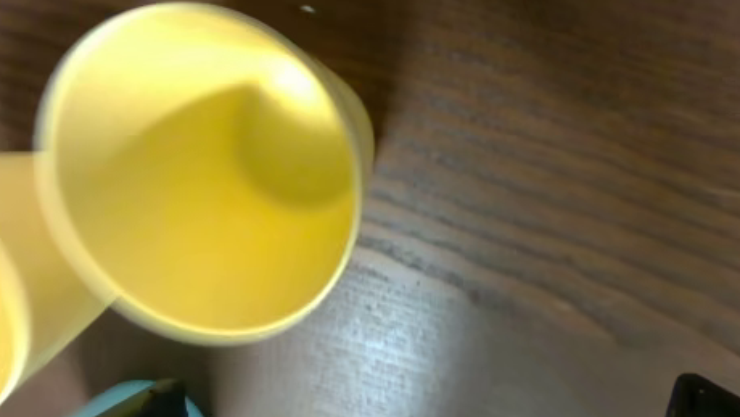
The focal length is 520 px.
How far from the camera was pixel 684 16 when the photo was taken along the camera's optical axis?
174 mm

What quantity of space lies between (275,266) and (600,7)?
142 mm

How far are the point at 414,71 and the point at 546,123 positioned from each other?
5.3 centimetres

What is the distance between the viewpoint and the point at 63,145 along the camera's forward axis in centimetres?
12.9

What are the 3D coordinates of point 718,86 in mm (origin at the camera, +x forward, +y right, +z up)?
(176, 125, 44)

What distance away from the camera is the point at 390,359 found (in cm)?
22.2

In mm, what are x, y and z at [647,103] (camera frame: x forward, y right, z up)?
(182, 101, 38)

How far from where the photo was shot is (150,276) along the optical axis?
0.461 feet

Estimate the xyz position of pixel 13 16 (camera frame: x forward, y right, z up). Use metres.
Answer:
(0.215, -0.137, 0.074)

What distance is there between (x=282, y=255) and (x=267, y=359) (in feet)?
0.250

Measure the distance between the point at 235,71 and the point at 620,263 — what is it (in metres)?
0.161

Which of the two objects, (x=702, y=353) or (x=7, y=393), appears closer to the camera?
(x=7, y=393)

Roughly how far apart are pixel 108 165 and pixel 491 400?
0.170 metres

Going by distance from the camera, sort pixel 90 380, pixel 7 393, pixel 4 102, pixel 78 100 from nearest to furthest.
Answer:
pixel 78 100 < pixel 7 393 < pixel 4 102 < pixel 90 380

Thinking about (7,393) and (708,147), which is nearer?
(7,393)

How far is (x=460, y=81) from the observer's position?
19.2 cm

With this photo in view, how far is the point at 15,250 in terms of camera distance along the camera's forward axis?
0.141 meters

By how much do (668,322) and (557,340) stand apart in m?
0.045

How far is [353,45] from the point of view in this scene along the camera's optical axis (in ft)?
0.641

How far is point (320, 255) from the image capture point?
0.156 meters

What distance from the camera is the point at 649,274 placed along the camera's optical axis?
195 millimetres

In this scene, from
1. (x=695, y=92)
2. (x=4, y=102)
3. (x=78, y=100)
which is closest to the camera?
(x=78, y=100)
